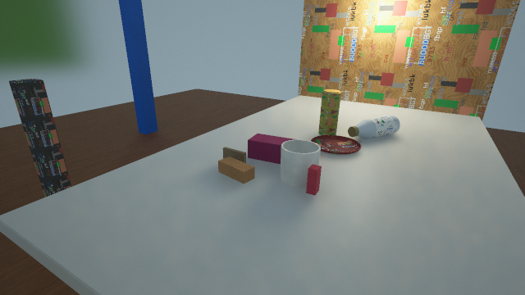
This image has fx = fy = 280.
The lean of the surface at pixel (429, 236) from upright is 90°.
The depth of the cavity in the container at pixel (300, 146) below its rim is 68 mm.
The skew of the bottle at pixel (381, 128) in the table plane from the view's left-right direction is 28°.
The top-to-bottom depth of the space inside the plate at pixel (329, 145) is 10 mm.
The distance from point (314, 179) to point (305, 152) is 98 mm.
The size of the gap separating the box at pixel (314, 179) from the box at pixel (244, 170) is 113 mm.
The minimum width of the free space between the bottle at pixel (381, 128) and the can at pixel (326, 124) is 37 mm.
